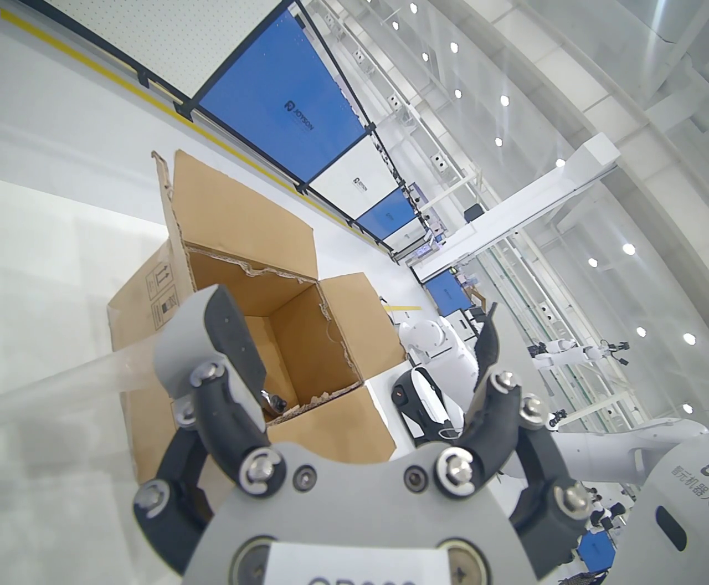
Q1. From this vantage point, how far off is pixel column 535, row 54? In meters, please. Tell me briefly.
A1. I'd estimate 6.13 metres.

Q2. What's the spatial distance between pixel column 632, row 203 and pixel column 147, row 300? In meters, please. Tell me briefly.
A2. ~9.08 metres

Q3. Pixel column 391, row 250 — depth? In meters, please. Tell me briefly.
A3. The camera is 6.44 metres from pixel column 391, row 250.

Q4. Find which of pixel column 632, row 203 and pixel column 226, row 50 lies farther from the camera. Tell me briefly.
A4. Pixel column 632, row 203 is further.

